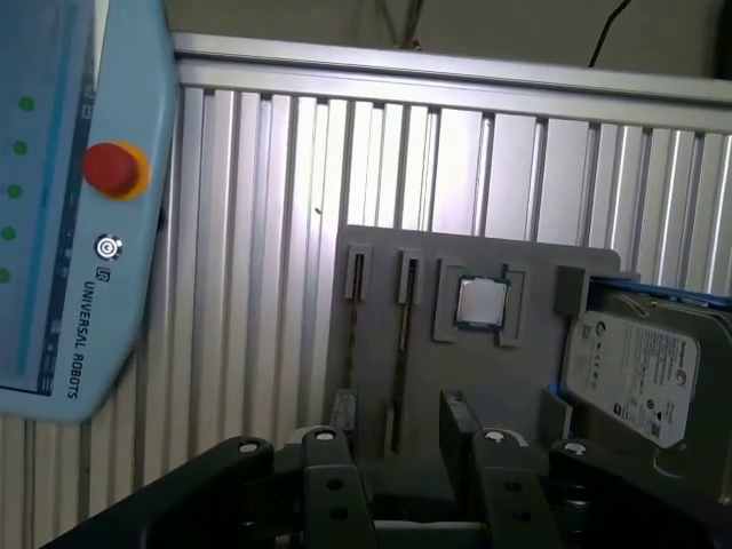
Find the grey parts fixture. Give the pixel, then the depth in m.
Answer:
[539,256], 0.324 m

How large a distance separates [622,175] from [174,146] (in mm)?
324

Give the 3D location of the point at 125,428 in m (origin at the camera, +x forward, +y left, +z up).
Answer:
(0.331, 0.179, -0.110)

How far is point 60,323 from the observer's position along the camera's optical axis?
11.63 inches

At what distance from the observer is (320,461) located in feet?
0.33

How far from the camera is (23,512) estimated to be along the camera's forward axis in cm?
33.5

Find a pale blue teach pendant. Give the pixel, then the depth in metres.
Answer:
[70, 195], 0.286 metres

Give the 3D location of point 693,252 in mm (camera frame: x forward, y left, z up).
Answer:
(336, -245, 21)

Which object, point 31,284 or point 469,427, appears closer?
point 469,427

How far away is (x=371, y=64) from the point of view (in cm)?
31.4

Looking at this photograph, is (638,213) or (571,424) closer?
(571,424)

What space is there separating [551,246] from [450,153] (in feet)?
0.33

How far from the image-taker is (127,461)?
1.095 ft

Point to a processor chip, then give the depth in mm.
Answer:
(482, 301), 314 mm

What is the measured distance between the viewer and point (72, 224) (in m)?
0.29

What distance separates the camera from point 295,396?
33.4cm

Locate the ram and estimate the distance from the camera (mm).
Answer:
(402, 356), 324 mm

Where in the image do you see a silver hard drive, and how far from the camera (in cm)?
[636, 372], 25.0 cm

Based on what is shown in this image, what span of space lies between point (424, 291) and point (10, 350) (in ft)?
0.92

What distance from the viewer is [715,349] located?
20.0 centimetres

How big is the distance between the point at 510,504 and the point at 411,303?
229 millimetres

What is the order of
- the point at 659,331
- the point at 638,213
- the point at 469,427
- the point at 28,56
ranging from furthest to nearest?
the point at 638,213 → the point at 28,56 → the point at 659,331 → the point at 469,427
